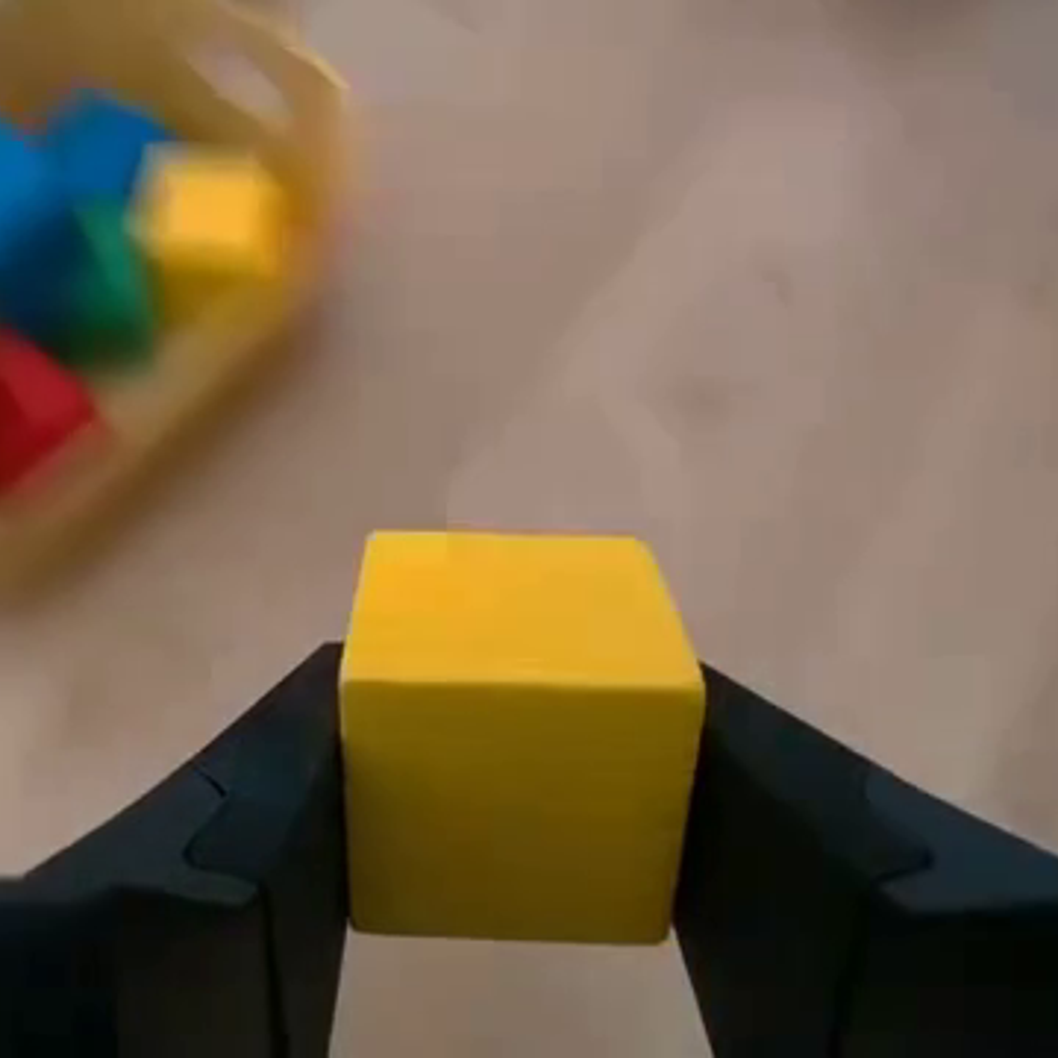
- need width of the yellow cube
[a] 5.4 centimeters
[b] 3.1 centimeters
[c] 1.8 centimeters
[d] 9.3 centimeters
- [b] 3.1 centimeters
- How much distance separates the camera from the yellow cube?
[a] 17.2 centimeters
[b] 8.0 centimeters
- [b] 8.0 centimeters
